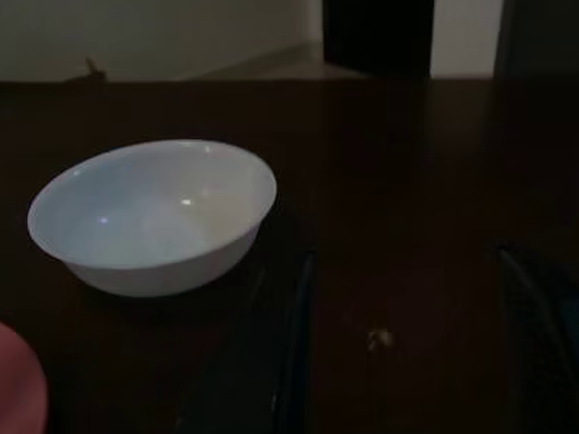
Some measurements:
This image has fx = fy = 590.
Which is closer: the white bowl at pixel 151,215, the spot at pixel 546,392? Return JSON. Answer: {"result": "spot at pixel 546,392"}
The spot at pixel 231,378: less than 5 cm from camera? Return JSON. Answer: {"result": false}
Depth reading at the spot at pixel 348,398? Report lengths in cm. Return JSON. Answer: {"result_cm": 27.2}
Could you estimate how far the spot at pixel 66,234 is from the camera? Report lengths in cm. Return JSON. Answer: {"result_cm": 36.8}
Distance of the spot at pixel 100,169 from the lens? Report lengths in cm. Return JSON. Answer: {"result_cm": 41.2}
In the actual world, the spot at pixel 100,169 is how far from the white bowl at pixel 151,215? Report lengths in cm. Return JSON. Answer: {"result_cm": 4.7}
